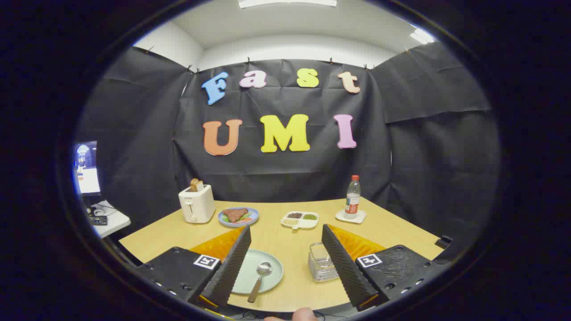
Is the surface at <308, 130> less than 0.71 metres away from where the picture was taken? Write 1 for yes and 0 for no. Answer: 0
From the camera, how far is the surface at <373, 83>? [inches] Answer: about 36.8 inches
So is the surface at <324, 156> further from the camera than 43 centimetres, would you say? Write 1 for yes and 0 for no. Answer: 1
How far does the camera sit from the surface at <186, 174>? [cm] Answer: about 92.5 centimetres
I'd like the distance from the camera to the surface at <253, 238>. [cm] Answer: about 44.3 centimetres
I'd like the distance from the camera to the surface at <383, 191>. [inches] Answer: about 38.5 inches
